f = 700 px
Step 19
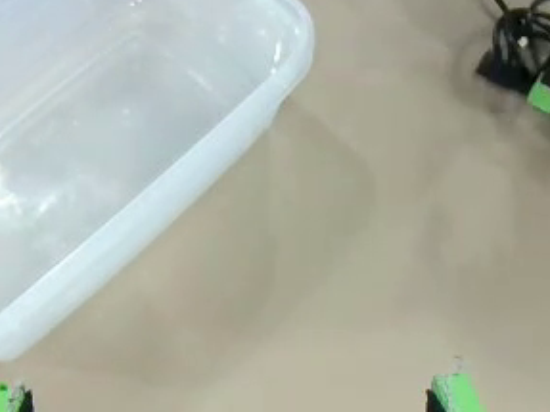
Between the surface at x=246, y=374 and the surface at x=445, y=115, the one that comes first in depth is the surface at x=246, y=374.
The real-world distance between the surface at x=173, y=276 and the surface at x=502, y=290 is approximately 0.251 metres.
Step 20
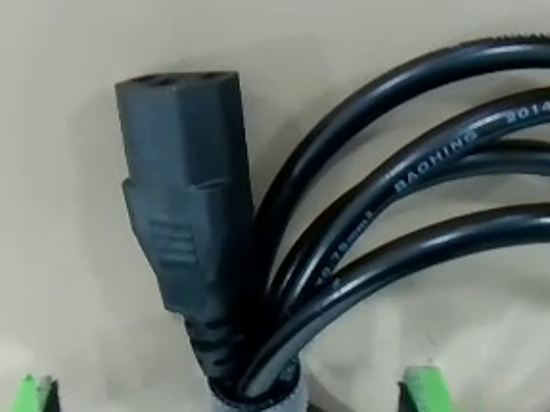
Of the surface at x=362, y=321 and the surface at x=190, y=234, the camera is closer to the surface at x=190, y=234.
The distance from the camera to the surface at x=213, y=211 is 0.123 metres.
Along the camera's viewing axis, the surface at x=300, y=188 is 0.135 metres out.
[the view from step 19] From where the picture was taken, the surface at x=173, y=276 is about 0.501 metres away.
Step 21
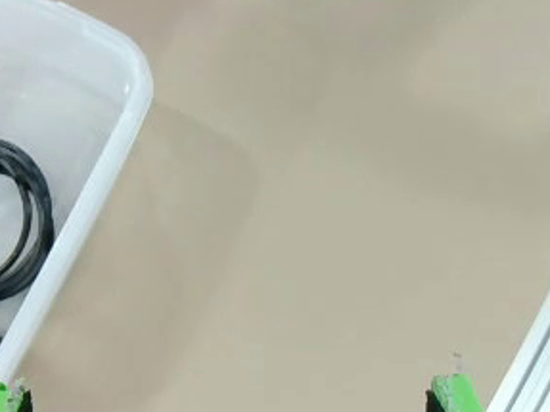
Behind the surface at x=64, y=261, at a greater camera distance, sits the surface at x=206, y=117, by 0.138 metres.
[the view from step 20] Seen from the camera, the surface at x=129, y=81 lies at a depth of 0.127 metres.
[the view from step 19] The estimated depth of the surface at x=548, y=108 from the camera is 0.498 metres.
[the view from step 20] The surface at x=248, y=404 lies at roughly 0.136 metres from the camera.
